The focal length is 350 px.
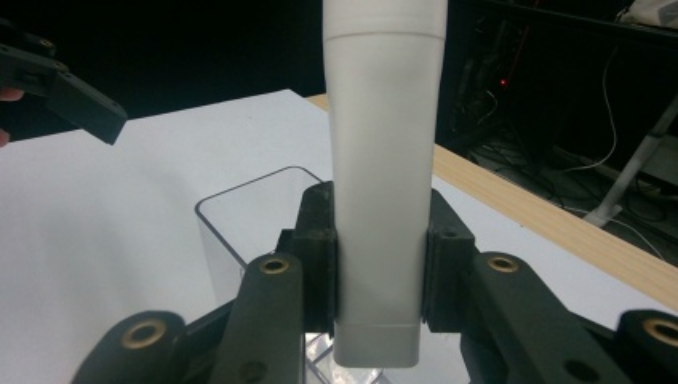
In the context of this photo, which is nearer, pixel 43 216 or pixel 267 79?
pixel 43 216

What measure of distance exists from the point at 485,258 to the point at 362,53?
48 millimetres

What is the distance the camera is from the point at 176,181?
35.3 cm

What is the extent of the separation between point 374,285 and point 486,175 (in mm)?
415

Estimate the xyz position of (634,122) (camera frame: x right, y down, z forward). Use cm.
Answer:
(120.0, -28.1, 140.0)

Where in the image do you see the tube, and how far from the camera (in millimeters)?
(384, 120), 72 millimeters

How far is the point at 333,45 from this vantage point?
2.79 inches

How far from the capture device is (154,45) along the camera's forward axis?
0.568m

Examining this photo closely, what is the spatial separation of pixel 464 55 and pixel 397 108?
67.56 inches

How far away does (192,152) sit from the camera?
400 millimetres

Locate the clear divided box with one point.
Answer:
(240,216)

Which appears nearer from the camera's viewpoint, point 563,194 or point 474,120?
point 563,194

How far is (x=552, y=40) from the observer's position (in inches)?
60.93

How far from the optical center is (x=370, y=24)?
6.7 centimetres

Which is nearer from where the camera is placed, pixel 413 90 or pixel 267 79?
pixel 413 90

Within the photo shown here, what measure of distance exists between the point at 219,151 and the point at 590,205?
5.349 feet

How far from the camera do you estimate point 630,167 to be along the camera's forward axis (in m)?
1.283

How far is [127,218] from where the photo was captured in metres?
0.302

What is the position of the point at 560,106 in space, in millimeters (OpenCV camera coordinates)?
(962, -369, 1494)
